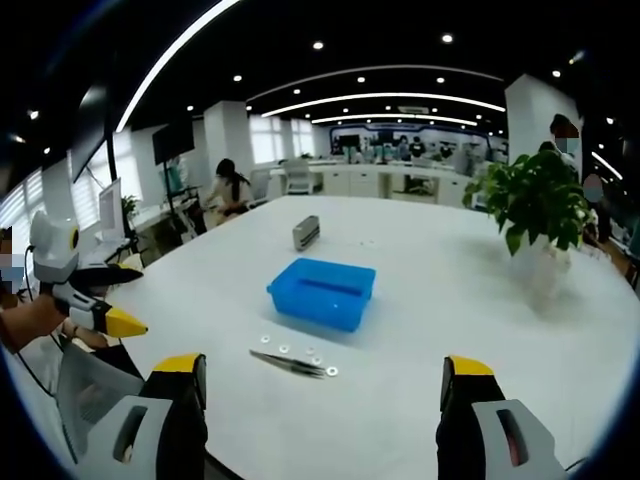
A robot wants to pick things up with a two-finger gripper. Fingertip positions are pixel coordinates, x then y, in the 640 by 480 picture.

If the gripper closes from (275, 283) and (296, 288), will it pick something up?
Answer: Yes

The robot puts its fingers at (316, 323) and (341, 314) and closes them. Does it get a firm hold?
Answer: No

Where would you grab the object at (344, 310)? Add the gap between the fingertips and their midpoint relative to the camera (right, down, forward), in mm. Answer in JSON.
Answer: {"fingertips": [[359, 297], [379, 299]], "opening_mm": 35, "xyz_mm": [81, 75, 357]}

